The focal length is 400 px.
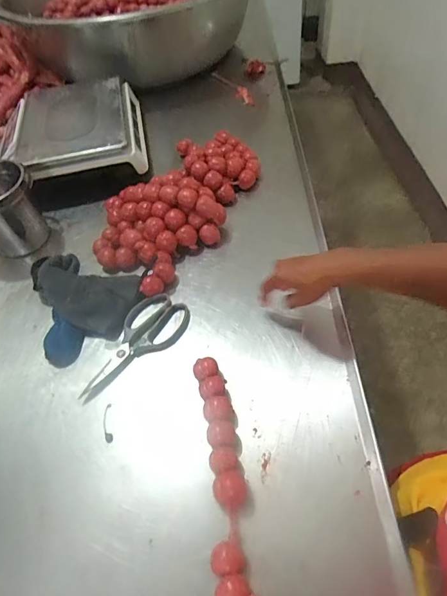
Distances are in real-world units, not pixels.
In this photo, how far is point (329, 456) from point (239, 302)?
27.9 cm

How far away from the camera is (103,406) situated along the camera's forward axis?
0.572m

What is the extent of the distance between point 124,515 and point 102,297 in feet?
1.051

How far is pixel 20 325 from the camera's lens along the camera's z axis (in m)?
0.680

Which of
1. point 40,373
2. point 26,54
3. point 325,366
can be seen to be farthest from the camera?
point 26,54

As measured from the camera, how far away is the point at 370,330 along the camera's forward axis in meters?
1.462

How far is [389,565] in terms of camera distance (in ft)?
1.380

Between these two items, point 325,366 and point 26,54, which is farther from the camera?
point 26,54

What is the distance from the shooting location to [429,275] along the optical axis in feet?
1.432

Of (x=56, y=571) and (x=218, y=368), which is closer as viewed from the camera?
(x=56, y=571)

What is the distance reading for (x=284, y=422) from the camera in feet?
1.732

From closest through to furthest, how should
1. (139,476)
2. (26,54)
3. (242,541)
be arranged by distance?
(242,541), (139,476), (26,54)

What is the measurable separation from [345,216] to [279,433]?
5.416ft

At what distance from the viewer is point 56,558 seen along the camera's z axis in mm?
465

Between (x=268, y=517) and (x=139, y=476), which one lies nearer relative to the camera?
(x=268, y=517)

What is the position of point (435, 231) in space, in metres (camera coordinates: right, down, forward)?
(1.034, -0.325, 1.880)

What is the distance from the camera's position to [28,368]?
62.6cm

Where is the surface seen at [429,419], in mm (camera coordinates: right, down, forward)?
(705, 415, 1299)

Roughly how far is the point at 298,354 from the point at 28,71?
1044mm

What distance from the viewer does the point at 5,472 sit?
0.533m

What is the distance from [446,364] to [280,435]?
114.3 cm

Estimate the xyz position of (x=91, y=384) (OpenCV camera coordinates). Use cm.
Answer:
(-19.0, 12.7, 58.3)

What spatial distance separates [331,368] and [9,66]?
113.2cm
